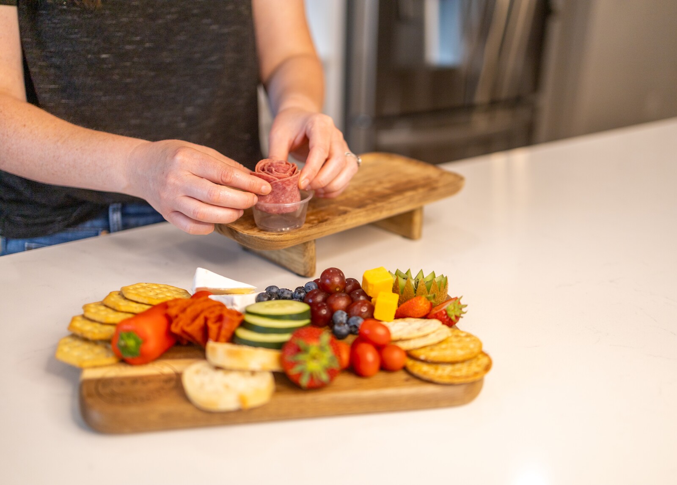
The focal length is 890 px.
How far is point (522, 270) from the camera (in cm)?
88.2
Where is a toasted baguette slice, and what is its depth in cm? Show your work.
Location: (226, 387)
Opposite edges: (183, 383), (273, 391)
Size in pixels = sqrt((273 - 183)**2 + (391 - 383)**2) = 90 px
Physical size ~ 6.6 cm
Depth = focal length * physical size / size in pixels = 890 * 6.6 / 90 = 65.3 cm
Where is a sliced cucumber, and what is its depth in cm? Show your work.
Location: (272, 324)
Opposite edges: (242, 322), (309, 322)
Size in pixels = 309 - 242 = 67 px
Physical size ~ 5.1 cm
Depth = focal length * physical size / size in pixels = 890 * 5.1 / 67 = 67.7 cm
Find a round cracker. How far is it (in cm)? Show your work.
Location: (451, 370)
Opposite edges: (409, 371), (490, 368)
Size in pixels = sqrt((490 - 409)**2 + (371 - 368)**2) = 81 px
Physical size ~ 6.1 cm
Depth = focal length * physical size / size in pixels = 890 * 6.1 / 81 = 67.0 cm
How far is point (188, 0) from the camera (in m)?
0.98
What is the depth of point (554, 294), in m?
0.83
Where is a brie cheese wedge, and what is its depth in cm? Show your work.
Location: (218, 284)
Opposite edges: (193, 278), (254, 291)
Size in pixels = sqrt((254 - 193)**2 + (291 - 278)**2) = 62 px
Physical size ~ 5.3 cm
Depth = focal length * physical size / size in pixels = 890 * 5.3 / 62 = 76.1 cm
